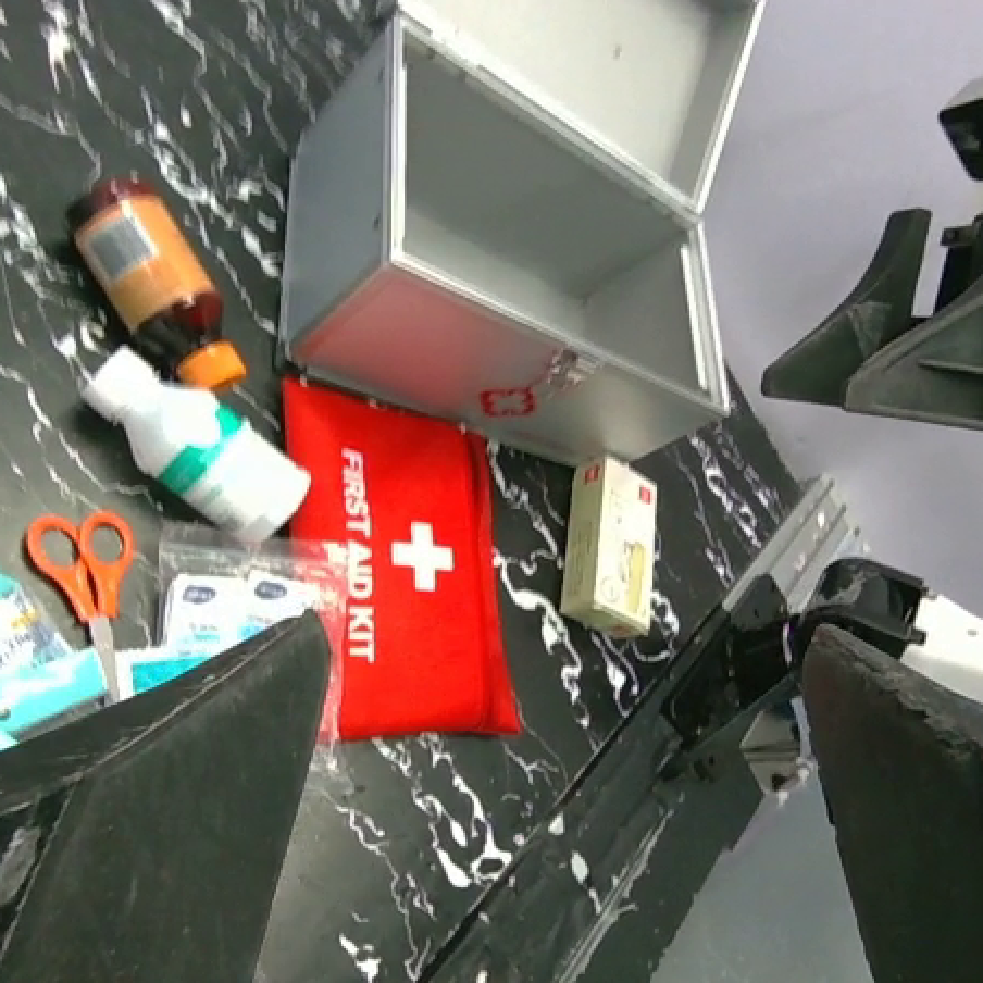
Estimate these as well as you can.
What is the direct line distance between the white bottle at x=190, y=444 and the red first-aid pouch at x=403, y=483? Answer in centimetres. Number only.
12.2
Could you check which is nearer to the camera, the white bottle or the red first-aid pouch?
white bottle
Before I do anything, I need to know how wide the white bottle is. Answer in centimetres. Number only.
4.3
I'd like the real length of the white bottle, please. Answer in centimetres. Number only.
10.0
